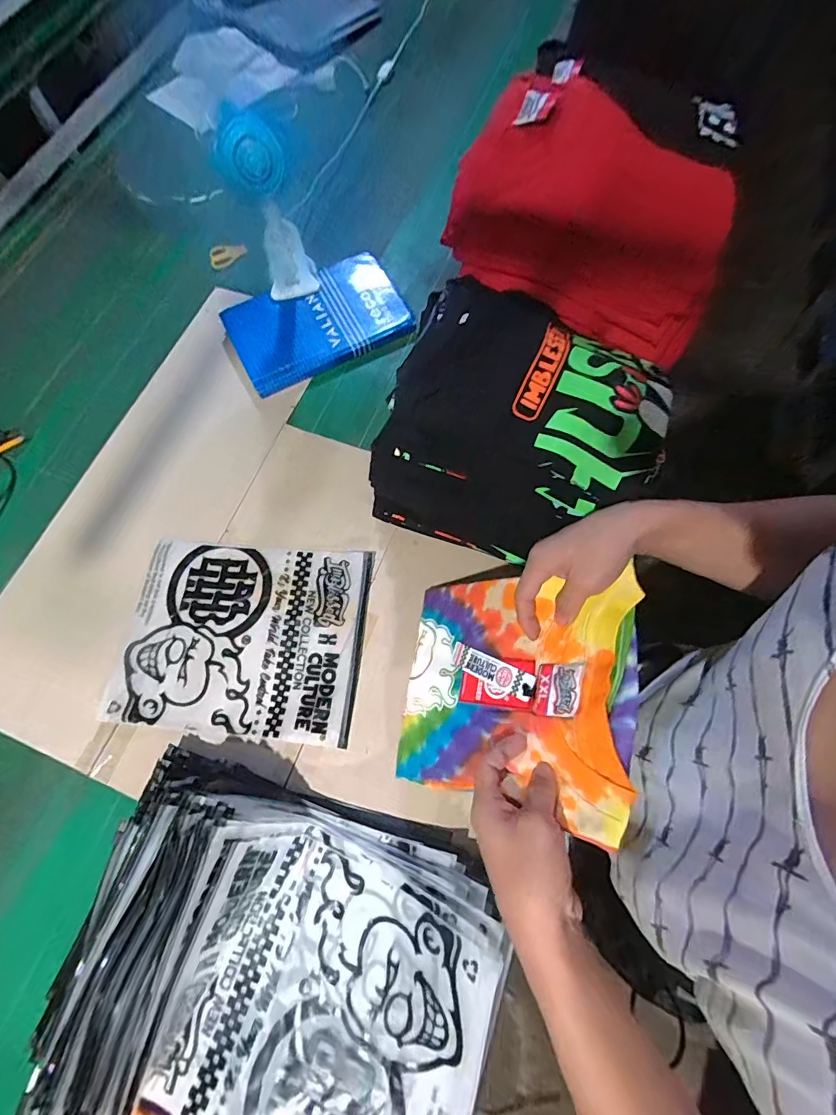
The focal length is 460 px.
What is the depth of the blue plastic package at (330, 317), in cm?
73.7
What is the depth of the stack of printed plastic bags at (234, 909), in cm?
42.3
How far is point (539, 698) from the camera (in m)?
0.430
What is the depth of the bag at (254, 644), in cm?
59.4
